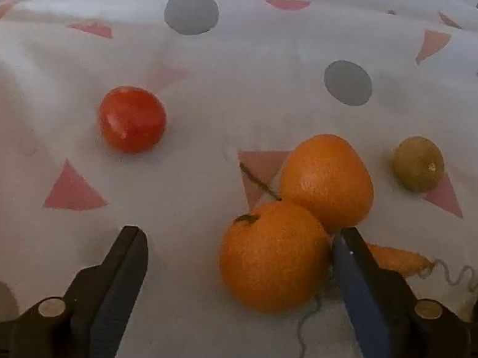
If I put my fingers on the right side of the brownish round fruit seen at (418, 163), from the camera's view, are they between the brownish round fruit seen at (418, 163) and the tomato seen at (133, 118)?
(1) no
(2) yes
(1)
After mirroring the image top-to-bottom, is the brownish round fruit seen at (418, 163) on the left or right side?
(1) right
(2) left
(1)
